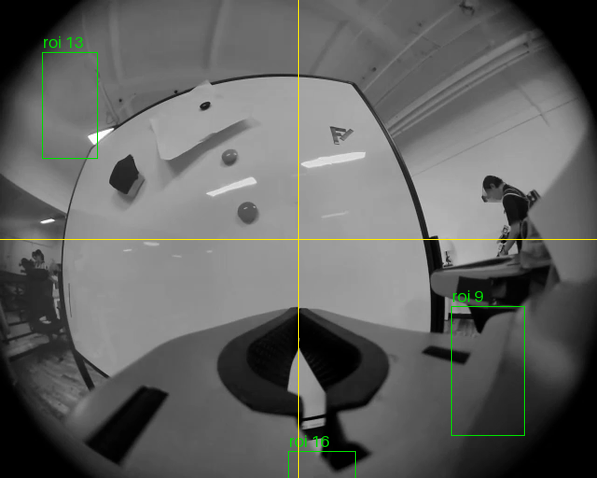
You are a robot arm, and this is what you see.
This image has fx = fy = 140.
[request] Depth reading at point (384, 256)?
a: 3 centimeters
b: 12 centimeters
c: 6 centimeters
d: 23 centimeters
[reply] d: 23 centimeters
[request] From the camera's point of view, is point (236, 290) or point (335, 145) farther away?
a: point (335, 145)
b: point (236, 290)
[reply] a: point (335, 145)
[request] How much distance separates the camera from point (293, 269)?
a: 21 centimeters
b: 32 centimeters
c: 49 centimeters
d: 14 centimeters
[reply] a: 21 centimeters
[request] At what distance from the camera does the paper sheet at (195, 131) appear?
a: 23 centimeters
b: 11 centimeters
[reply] a: 23 centimeters
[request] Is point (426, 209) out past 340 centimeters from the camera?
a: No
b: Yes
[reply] a: No
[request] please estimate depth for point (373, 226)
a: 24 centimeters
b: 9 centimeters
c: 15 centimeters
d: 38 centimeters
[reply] a: 24 centimeters
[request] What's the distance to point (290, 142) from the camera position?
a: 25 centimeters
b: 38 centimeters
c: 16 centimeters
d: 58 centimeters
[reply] a: 25 centimeters
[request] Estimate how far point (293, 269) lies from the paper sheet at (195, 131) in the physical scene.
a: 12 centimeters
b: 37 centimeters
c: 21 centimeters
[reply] b: 37 centimeters
